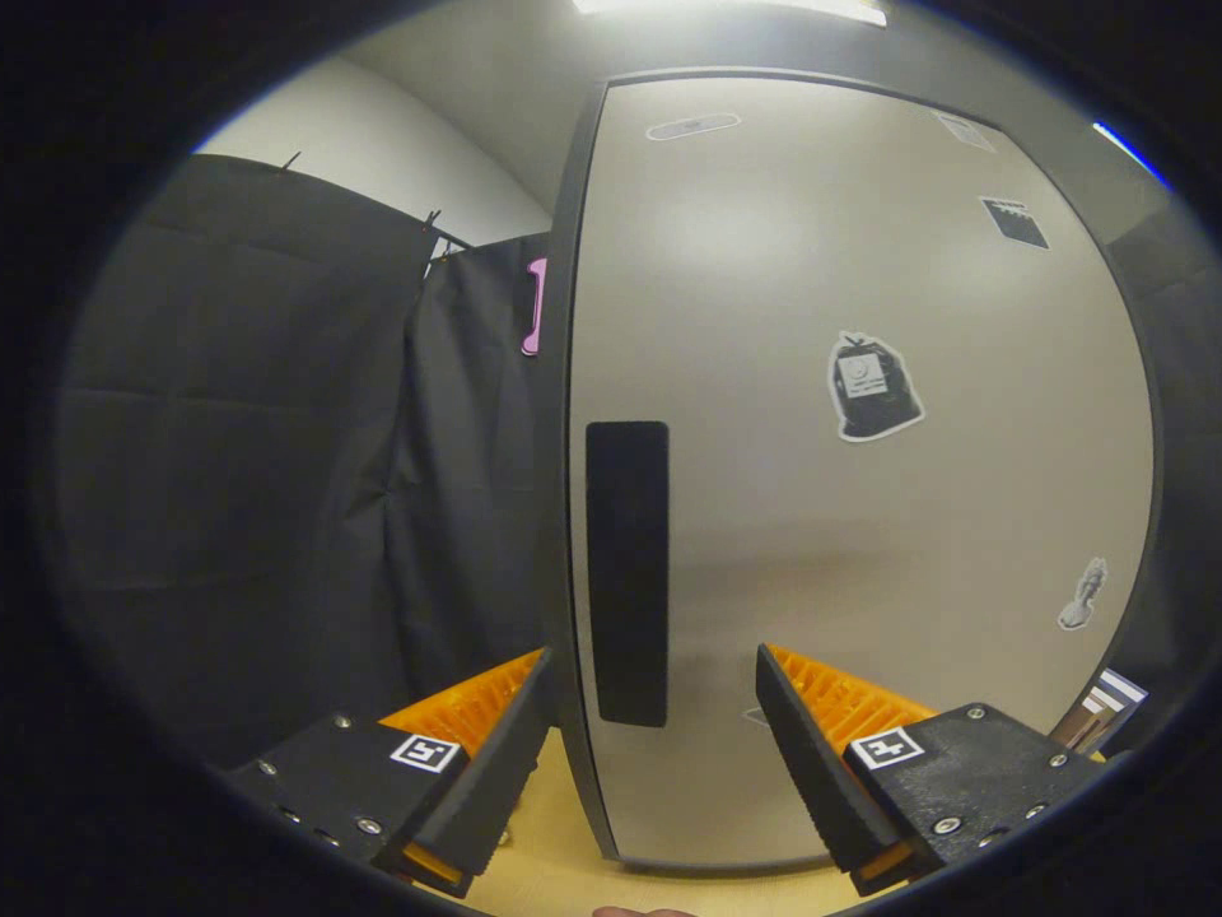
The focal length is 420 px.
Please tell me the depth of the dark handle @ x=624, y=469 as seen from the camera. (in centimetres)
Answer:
15.9 cm
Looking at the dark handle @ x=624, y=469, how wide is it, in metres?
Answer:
0.031 m
